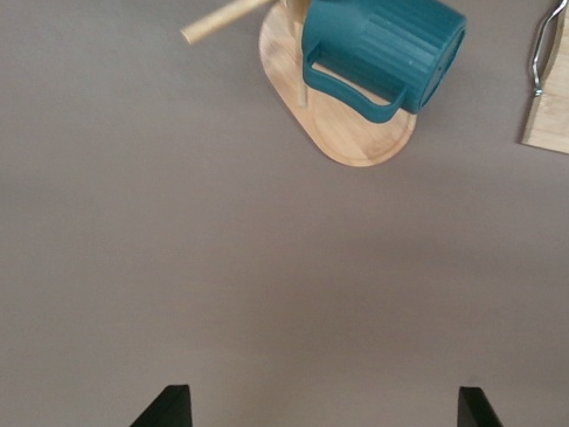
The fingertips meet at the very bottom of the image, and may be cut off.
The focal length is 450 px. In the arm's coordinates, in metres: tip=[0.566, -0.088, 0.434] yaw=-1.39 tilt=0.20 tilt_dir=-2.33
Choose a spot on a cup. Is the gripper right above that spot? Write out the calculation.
Cup: pixel (376, 32)
Where the gripper would land: (303, 207)
Offset right in the image ≈ 0.052 m
Offset up in the image ≈ 0.161 m
Image right, in the arm's axes = (cos(yaw), sin(yaw)) = (cos(-1.39), sin(-1.39)) = (0.180, -0.984)
Image up, in the arm's axes = (-sin(yaw), cos(yaw)) = (0.984, 0.180)
Move = offset right * image right + offset up * image up = 0.052 * (0.180, -0.984) + 0.161 * (0.984, 0.180) = (0.168, -0.022) m
New position = tip + move = (0.566, -0.088) + (0.168, -0.022) = (0.734, -0.110) m
Distance to move = sqrt(0.168^2 + (-0.022)^2) = 0.169 m
Lined up (within 0.02 m)? 0.169 >= 0.02, so no
